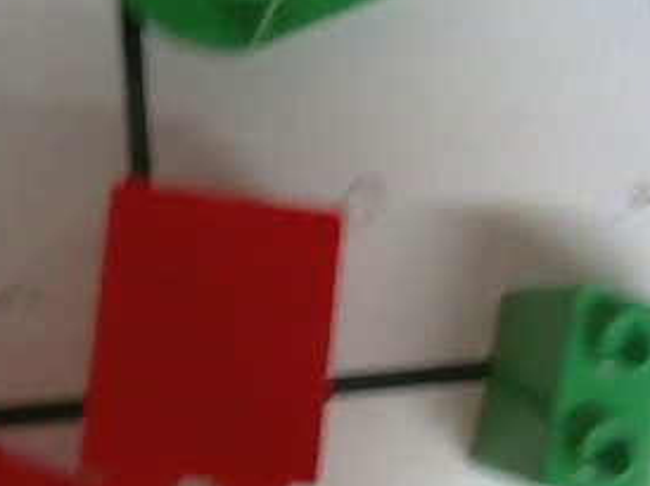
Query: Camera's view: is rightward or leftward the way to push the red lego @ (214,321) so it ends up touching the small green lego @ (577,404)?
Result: rightward
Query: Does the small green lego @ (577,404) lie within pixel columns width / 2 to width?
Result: yes
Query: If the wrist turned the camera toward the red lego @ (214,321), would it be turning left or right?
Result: left
